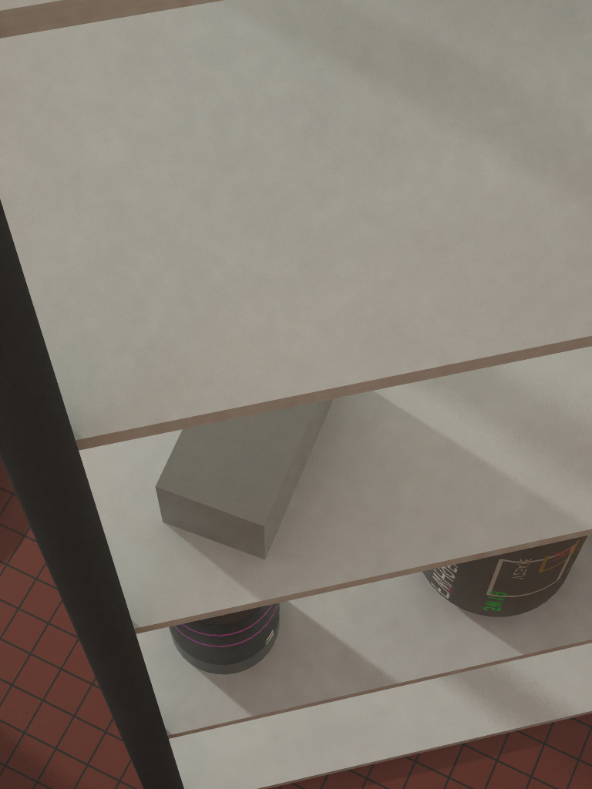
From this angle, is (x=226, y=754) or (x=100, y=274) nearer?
(x=100, y=274)

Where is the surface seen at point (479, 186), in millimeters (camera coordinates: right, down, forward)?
(50, -57, 385)

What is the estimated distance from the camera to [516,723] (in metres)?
0.768

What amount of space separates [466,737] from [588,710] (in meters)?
0.069

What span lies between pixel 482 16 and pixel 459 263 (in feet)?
0.284

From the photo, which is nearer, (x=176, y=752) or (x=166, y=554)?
(x=166, y=554)

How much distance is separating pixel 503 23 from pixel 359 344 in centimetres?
11.7

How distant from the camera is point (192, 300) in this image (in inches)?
14.47

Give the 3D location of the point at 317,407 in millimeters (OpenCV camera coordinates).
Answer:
(7, 4, 490)

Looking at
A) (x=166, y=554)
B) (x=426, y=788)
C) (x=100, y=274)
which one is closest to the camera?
(x=100, y=274)

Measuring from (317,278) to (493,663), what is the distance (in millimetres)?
313

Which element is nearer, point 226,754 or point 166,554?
point 166,554

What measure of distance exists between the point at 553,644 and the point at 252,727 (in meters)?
0.204

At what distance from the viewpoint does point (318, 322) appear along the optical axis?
0.365 metres

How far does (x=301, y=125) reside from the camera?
1.292ft

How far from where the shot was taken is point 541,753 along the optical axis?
0.766 metres

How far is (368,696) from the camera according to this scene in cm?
77.4

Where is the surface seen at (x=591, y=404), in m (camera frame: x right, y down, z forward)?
(0.110, 0.004, 0.522)

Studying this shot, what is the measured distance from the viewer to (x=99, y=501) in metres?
0.503

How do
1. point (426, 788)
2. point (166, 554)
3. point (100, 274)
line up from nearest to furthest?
point (100, 274) < point (166, 554) < point (426, 788)

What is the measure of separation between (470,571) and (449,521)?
10.3cm

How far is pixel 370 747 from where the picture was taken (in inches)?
29.97

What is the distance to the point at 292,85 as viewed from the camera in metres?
0.400
